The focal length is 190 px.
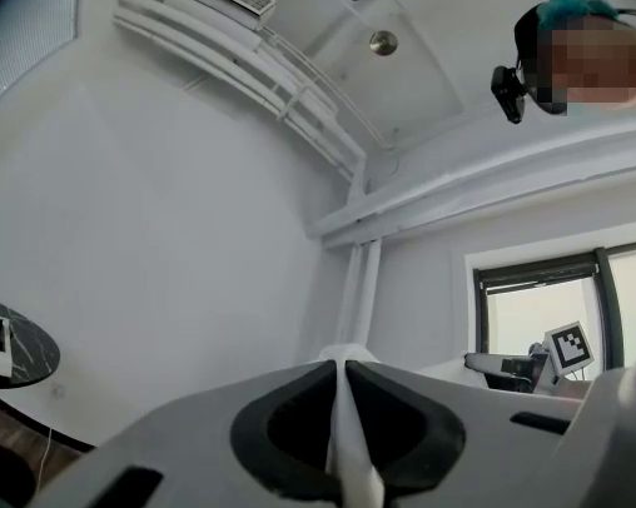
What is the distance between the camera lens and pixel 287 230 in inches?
63.56

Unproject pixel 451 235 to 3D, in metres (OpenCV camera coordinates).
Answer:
(0.955, -0.146, 1.171)

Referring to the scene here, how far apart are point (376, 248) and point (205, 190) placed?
1.34 meters

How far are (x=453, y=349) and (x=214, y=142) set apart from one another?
7.309ft

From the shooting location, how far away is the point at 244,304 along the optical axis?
4.169 ft

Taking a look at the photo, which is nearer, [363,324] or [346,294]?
[363,324]

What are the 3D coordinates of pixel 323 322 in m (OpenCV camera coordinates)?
(0.044, 0.617, 1.640)

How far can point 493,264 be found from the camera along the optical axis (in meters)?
1.01

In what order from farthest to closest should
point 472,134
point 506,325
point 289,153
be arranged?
point 289,153, point 472,134, point 506,325

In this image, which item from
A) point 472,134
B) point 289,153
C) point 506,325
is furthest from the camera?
point 289,153

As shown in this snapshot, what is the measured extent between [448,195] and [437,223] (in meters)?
0.30

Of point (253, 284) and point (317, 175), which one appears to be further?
point (317, 175)

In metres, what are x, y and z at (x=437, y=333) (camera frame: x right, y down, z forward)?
(0.723, 0.481, 0.954)

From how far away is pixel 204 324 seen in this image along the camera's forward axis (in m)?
1.08

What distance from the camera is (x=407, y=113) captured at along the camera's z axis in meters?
1.65

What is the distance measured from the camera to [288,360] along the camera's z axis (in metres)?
1.35

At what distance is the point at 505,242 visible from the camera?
2.800ft

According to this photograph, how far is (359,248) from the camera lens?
156.2 cm

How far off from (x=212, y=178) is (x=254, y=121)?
0.79 metres

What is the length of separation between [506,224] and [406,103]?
1.57 m

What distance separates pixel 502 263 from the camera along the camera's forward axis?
970 millimetres

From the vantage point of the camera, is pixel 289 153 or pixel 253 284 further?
pixel 289 153

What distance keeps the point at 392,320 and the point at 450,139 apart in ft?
5.48
